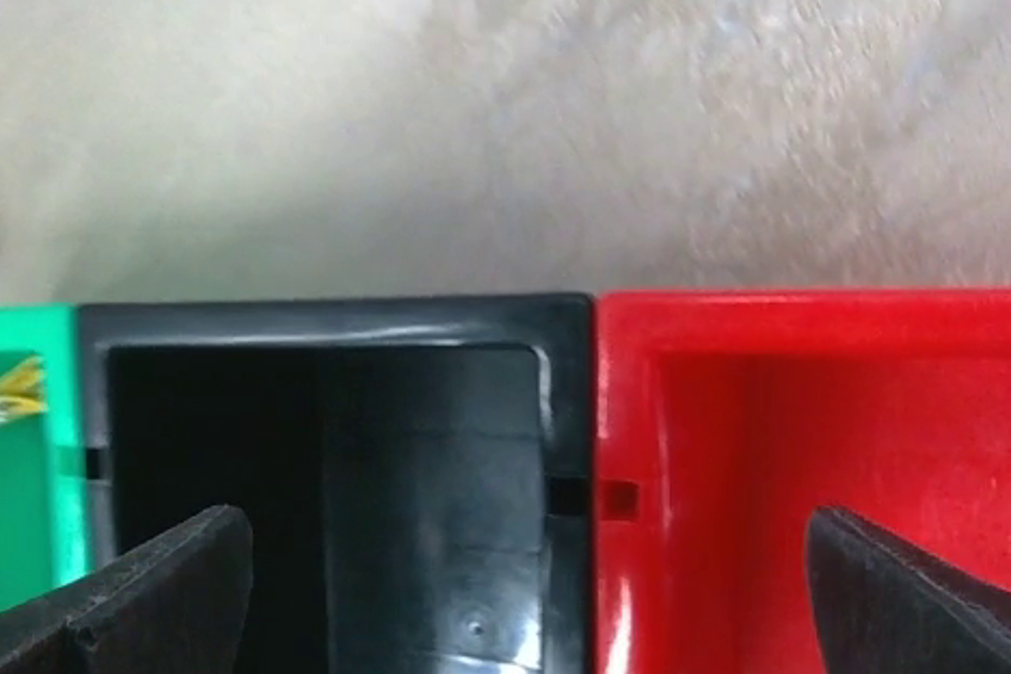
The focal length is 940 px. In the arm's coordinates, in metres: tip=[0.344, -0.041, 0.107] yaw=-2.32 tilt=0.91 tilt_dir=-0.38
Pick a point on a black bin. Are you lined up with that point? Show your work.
Black bin: at (374, 420)
Where the gripper would land if it went straight down: (574, 508)
Error right in the picture ≈ -0.091 m
Error up in the picture ≈ 0.011 m
Picture right, in the arm's axes = (cos(yaw), sin(yaw)) = (cos(-2.32), sin(-2.32)) = (-0.681, -0.732)
Picture up, in the arm's axes = (-sin(yaw), cos(yaw)) = (0.732, -0.681)
Move = error right * picture right + error up * picture up = -0.091 * (-0.681, -0.732) + 0.011 * (0.732, -0.681) = (0.070, 0.059) m
New position = tip + move = (0.344, -0.041) + (0.070, 0.059) = (0.414, 0.018) m
Distance to move = sqrt(0.070^2 + 0.059^2) = 0.092 m
Lined up (within 0.02 m)? 0.092 >= 0.02, so no
